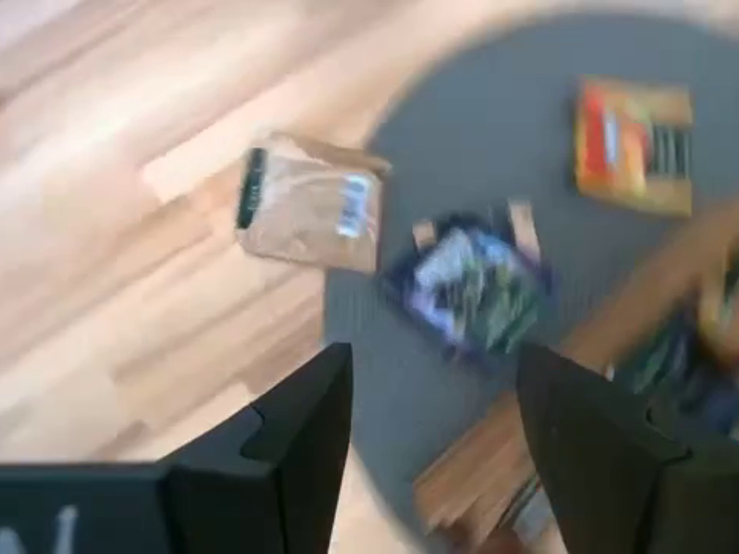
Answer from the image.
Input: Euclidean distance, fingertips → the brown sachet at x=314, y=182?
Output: Roughly 170 mm.
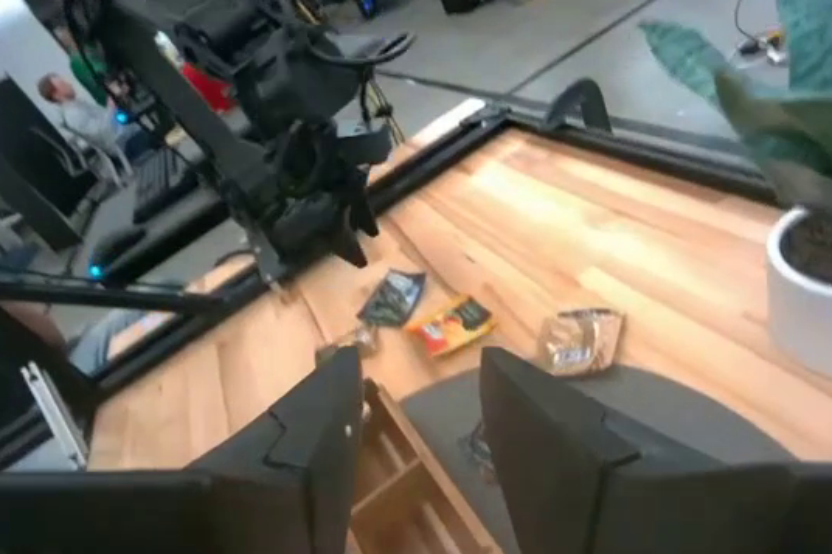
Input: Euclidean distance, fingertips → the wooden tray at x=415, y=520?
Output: Roughly 281 mm.
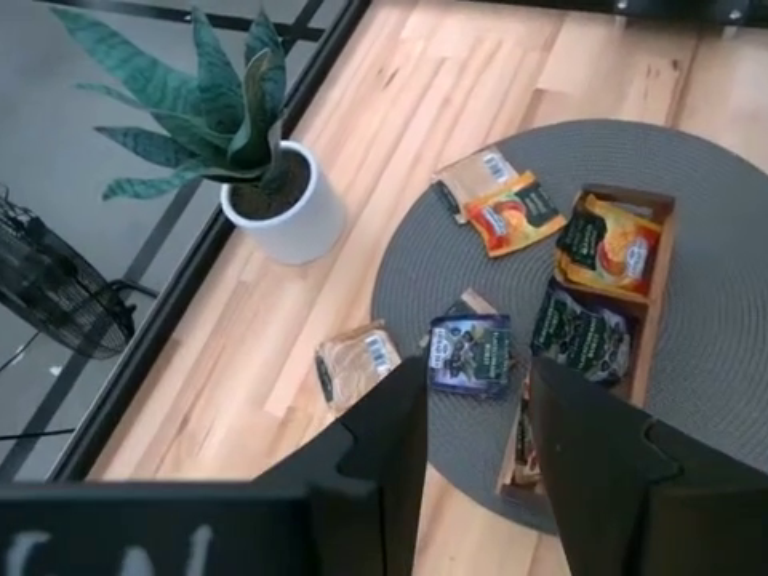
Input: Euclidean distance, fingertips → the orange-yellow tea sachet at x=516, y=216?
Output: Roughly 378 mm.
